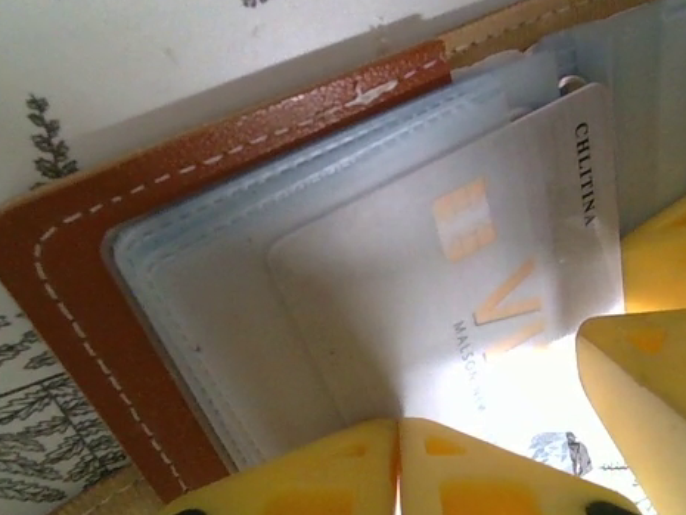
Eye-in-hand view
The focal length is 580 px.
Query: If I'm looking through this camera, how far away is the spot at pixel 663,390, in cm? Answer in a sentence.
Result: From the viewpoint of this photo, the spot at pixel 663,390 is 6.9 cm away.
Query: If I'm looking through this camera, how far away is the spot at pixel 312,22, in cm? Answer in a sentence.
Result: From the viewpoint of this photo, the spot at pixel 312,22 is 6.8 cm away.
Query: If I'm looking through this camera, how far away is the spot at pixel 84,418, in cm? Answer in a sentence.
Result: From the viewpoint of this photo, the spot at pixel 84,418 is 7.9 cm away.
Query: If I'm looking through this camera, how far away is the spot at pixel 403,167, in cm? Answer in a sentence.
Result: From the viewpoint of this photo, the spot at pixel 403,167 is 7.6 cm away.
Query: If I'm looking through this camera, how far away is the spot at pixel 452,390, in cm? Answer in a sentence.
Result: From the viewpoint of this photo, the spot at pixel 452,390 is 9.6 cm away.
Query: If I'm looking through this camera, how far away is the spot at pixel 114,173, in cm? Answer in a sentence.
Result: From the viewpoint of this photo, the spot at pixel 114,173 is 6.4 cm away.
